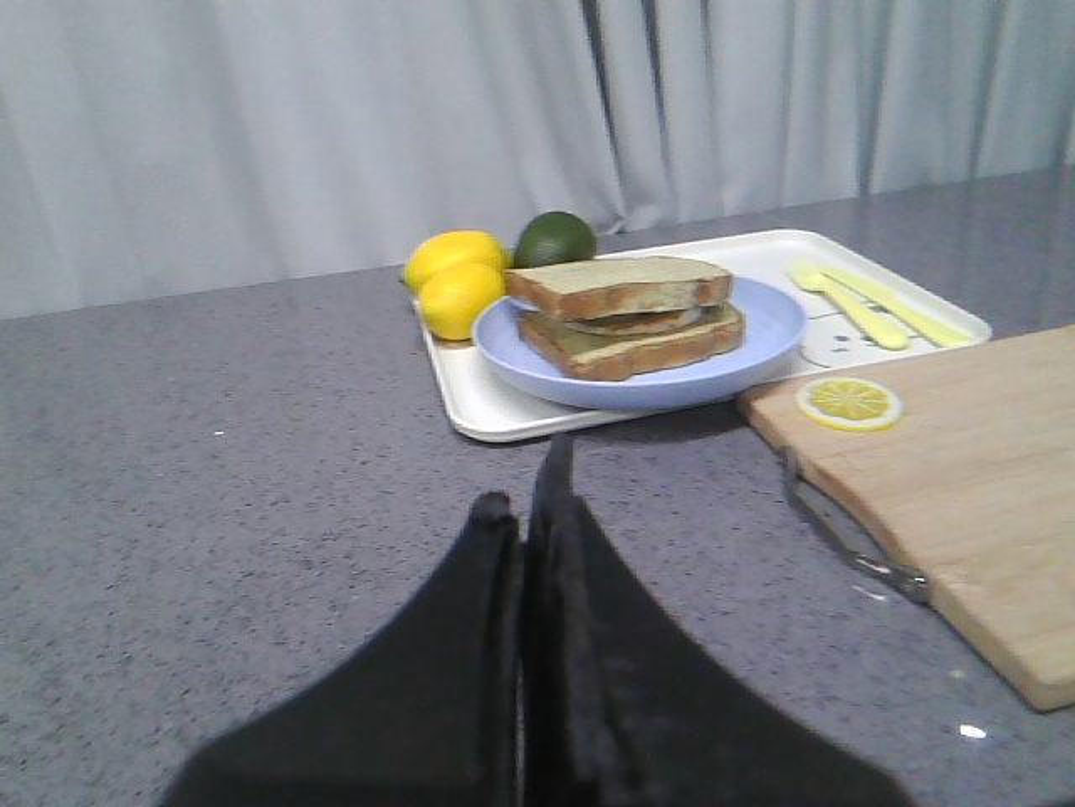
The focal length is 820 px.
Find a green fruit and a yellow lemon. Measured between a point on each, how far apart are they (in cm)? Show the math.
Green fruit: pixel (558, 236), depth ≈ 66.3 cm
Yellow lemon: pixel (449, 247), depth ≈ 65.5 cm
Gap in the image plane ≈ 8.8 cm
Depth gap = 66.3 - 65.5 = 0.8 cm
Straight-line distance = √(gap in the image plane² + depth gap²) = √(8.8² + 0.8²) = 8.8 cm
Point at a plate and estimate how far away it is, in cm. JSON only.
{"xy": [775, 315], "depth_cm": 57.0}
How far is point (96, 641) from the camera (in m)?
0.37
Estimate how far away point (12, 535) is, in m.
0.45
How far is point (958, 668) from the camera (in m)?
0.33
